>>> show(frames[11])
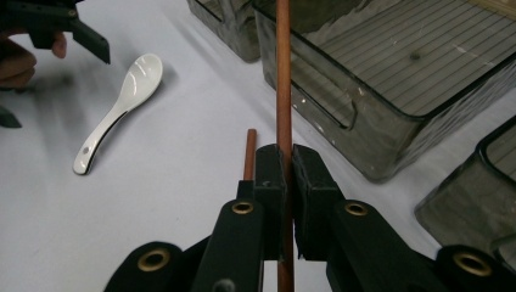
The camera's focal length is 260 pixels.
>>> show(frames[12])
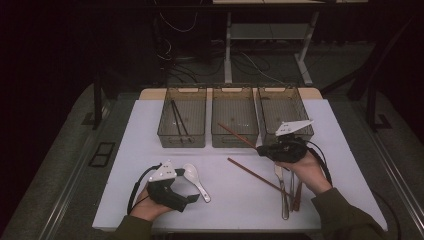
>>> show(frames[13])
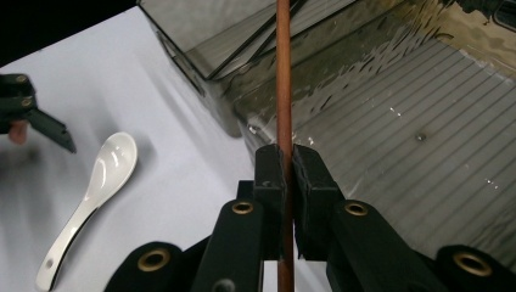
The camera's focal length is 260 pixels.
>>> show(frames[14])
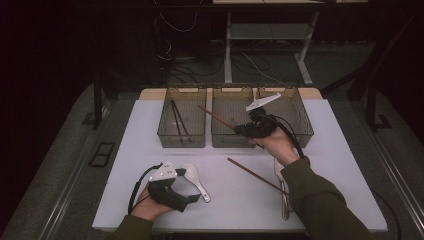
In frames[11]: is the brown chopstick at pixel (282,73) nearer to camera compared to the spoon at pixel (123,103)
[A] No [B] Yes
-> [B]
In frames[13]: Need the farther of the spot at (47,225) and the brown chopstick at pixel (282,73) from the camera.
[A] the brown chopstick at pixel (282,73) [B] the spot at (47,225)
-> [B]
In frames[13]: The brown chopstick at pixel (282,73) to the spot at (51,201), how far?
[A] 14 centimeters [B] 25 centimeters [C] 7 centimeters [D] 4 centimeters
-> [B]
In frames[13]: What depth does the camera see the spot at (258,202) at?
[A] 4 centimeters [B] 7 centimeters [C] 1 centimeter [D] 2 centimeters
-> [B]
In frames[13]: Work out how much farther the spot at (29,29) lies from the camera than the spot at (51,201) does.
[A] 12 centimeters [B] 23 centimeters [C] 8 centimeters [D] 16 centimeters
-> [D]
